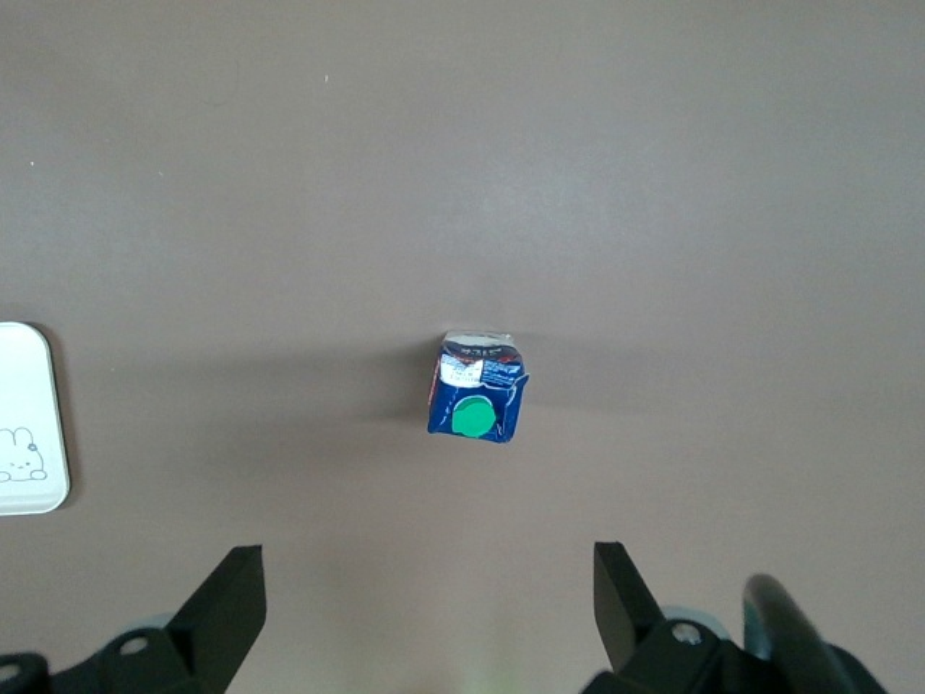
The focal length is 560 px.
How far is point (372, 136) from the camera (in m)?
0.593
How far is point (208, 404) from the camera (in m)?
0.633
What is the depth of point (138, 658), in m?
0.099
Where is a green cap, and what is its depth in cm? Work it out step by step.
Pixel: (473, 412)
Endpoints: (453, 417), (495, 417)
Size in the image = 495 - 453 = 42 px
True size: about 3.2 cm
Depth = focal length * true size / size in the image = 560 * 3.2 / 42 = 42.7 cm
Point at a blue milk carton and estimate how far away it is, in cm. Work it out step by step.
Pixel: (480, 375)
Endpoints: (433, 378), (522, 391)
Size in the image = sqrt((522 - 433)^2 + (391 - 378)^2) = 90 px
True size: about 7.1 cm
Depth = focal length * true size / size in the image = 560 * 7.1 / 90 = 44.2 cm
